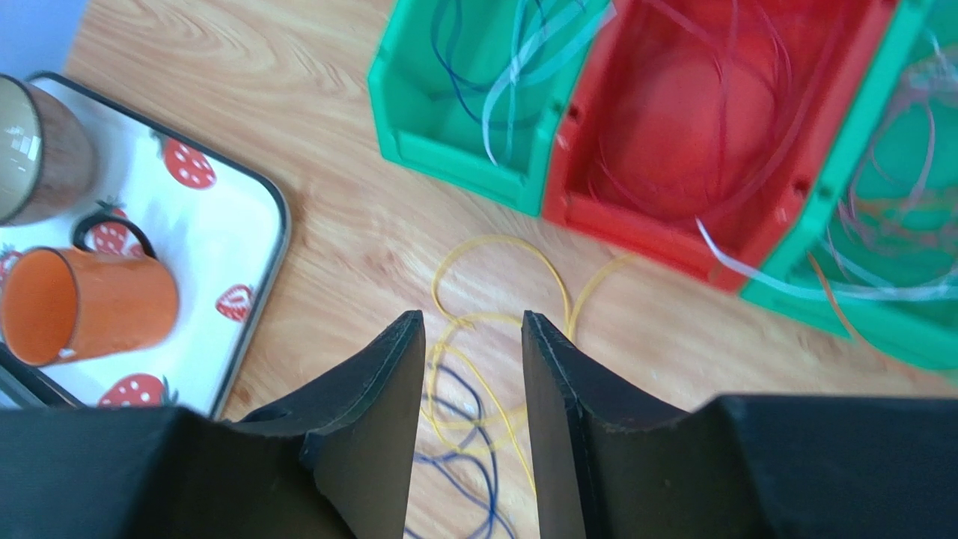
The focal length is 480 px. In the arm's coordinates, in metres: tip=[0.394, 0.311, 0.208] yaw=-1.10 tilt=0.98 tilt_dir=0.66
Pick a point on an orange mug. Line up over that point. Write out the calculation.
Orange mug: pixel (87, 302)
Going straight down, the gripper lands at: (551, 312)
Error right in the image ≈ -0.321 m
Error up in the image ≈ 0.010 m
Image right, in the arm's axes = (cos(yaw), sin(yaw)) = (cos(-1.10), sin(-1.10)) = (0.454, -0.891)
Image up, in the arm's axes = (-sin(yaw), cos(yaw)) = (0.891, 0.454)
Move = error right · image right + error up · image up = -0.321 · (0.454, -0.891) + 0.010 · (0.891, 0.454) = (-0.137, 0.291) m
New position = tip + move = (0.394, 0.311) + (-0.137, 0.291) = (0.257, 0.602) m
Length of the move = √((-0.137)² + 0.291²) = 0.322 m
Already lined up (within 0.02 m)? 0.322 ≥ 0.02, so no
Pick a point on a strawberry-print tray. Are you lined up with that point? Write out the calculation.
Strawberry-print tray: pixel (207, 208)
Going straight down, the gripper lands at: (551, 312)
Error right in the image ≈ -0.294 m
Error up in the image ≈ 0.090 m
Image right, in the arm's axes = (cos(yaw), sin(yaw)) = (cos(-1.10), sin(-1.10)) = (0.454, -0.891)
Image up, in the arm's axes = (-sin(yaw), cos(yaw)) = (0.891, 0.454)
Move = error right · image right + error up · image up = -0.294 · (0.454, -0.891) + 0.090 · (0.891, 0.454) = (-0.053, 0.303) m
New position = tip + move = (0.394, 0.311) + (-0.053, 0.303) = (0.341, 0.614) m
Length of the move = √((-0.053)² + 0.303²) = 0.308 m
Lined up (within 0.02 m)? 0.308 ≥ 0.02, so no
